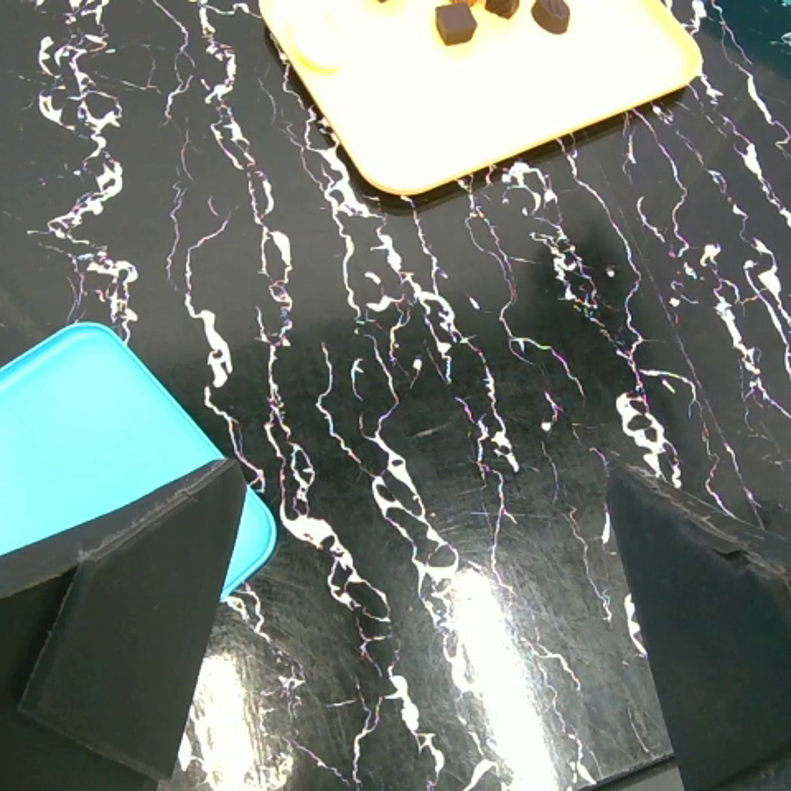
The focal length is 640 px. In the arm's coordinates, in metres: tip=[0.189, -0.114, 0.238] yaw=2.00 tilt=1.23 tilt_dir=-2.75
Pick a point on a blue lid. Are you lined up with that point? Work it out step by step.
Blue lid: pixel (71, 432)
Going straight down, the gripper lands at: (383, 579)
Error right in the image ≈ -0.181 m
Error up in the image ≈ 0.077 m
Image right, in the arm's axes = (cos(yaw), sin(yaw)) = (cos(2.00), sin(2.00)) = (-0.416, 0.909)
Image up, in the arm's axes = (-sin(yaw), cos(yaw)) = (-0.909, -0.416)
Move = error right × image right + error up × image up = -0.181 × (-0.416, 0.909) + 0.077 × (-0.909, -0.416) = (0.005, -0.197) m
Target = tip + move = (0.189, -0.114) + (0.005, -0.197) = (0.194, -0.311) m
Length of the move = √(0.005² + (-0.197)²) = 0.197 m
Lined up (within 0.02 m)? 0.197 ≥ 0.02, so no
